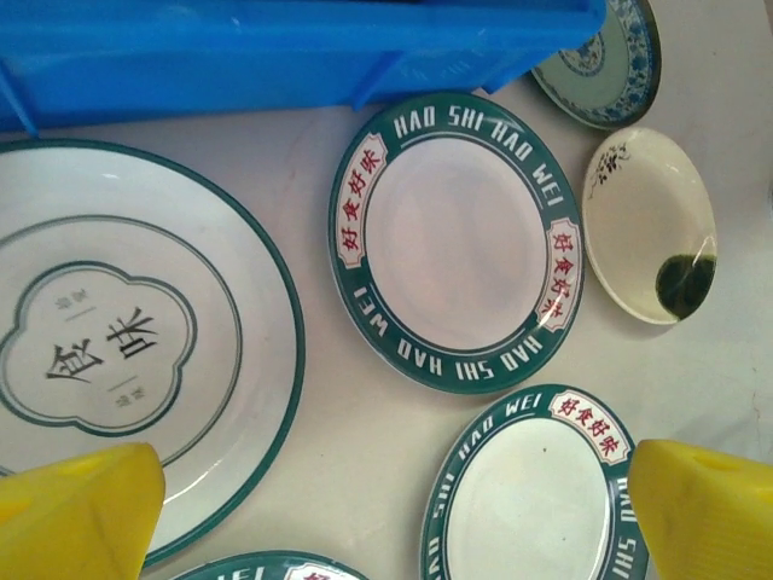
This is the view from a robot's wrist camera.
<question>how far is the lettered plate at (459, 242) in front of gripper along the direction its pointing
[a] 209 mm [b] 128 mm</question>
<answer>a</answer>
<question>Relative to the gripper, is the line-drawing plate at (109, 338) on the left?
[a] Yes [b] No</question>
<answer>a</answer>
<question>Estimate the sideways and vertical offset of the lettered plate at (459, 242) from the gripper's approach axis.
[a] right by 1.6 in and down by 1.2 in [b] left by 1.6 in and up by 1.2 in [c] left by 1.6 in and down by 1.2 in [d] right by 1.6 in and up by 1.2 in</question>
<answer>a</answer>
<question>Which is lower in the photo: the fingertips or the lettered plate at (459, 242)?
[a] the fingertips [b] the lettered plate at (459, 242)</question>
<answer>a</answer>
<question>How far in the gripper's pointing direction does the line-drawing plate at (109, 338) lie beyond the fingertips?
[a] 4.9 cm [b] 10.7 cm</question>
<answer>b</answer>
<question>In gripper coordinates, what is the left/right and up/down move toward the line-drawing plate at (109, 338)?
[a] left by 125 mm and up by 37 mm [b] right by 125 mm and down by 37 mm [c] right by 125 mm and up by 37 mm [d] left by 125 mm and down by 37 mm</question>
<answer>d</answer>
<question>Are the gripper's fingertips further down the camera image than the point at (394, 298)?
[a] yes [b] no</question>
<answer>a</answer>
